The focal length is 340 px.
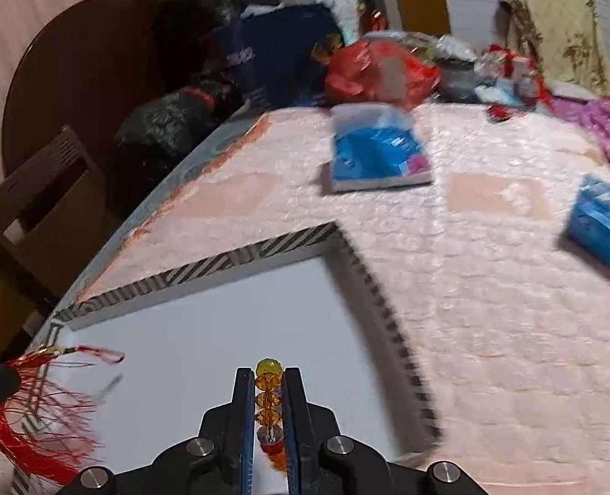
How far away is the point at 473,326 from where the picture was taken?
258 millimetres

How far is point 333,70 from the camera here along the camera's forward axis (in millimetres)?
681

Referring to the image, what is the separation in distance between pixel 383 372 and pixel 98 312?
0.303 m

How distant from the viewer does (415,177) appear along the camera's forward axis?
421 millimetres

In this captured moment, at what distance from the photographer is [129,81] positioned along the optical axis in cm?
102.3

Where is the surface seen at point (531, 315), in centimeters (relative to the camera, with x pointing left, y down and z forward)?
(-20.3, 5.2, 25.2)

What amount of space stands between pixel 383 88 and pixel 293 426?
2.159 ft

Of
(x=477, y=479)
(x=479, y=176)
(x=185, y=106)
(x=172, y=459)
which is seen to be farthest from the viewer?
(x=185, y=106)

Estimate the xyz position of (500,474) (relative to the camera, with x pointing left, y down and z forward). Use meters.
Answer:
(-0.137, 0.141, 0.162)

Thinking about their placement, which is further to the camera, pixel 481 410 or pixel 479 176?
pixel 479 176

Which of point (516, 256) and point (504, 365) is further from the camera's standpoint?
point (516, 256)

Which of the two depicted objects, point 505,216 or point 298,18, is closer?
point 505,216

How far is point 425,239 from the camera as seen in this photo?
34.9 cm

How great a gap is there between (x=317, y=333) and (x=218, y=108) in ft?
2.984

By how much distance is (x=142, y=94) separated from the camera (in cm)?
107.4

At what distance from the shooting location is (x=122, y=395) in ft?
0.836

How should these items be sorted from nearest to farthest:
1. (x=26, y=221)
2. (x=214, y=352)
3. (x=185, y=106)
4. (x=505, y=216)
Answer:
(x=214, y=352) → (x=505, y=216) → (x=26, y=221) → (x=185, y=106)

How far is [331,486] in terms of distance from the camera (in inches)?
2.52

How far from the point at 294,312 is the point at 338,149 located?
0.238m

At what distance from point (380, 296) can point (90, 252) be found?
77.9 cm

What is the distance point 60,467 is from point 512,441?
30.9 centimetres

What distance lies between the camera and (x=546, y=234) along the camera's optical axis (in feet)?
1.062

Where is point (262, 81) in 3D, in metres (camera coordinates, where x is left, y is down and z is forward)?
(0.090, -0.408, 0.762)
